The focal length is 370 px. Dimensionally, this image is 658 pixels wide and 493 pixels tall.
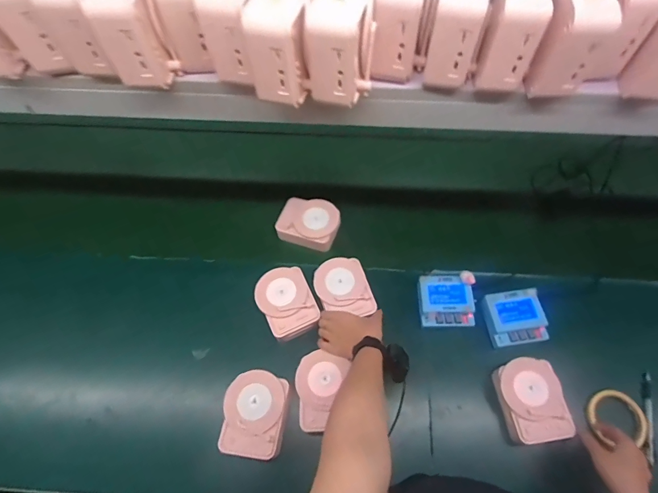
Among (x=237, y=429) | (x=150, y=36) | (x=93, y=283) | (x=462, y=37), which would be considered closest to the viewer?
(x=462, y=37)

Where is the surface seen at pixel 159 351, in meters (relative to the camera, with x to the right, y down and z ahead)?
(-0.385, 0.240, 0.877)

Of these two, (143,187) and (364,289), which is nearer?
(364,289)

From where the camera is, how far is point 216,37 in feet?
1.231

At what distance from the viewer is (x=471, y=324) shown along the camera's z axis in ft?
2.287

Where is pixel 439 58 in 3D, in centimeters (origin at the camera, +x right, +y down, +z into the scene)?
(11.2, -19.0, 36.9)

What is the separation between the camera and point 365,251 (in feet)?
3.141

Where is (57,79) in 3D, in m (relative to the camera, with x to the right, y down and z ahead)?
(-0.319, -0.197, 0.460)

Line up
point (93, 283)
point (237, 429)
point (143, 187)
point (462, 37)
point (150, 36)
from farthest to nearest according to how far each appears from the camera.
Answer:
point (143, 187) > point (93, 283) > point (237, 429) > point (150, 36) > point (462, 37)

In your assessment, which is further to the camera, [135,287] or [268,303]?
[135,287]

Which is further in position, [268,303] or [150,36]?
[268,303]

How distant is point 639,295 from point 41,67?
1.037 meters

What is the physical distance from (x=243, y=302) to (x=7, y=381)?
81.3 cm

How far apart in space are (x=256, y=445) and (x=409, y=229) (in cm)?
59.2

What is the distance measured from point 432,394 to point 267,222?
1.871ft

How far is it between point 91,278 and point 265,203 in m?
0.410

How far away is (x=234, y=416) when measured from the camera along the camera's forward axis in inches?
24.92

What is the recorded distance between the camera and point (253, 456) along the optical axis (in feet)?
1.974

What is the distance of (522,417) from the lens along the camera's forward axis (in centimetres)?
59.8

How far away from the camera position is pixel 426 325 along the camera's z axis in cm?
70.7

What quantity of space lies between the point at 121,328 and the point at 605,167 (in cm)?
105.8

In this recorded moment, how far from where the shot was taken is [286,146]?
3.019ft

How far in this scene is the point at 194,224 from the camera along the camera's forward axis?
924 millimetres
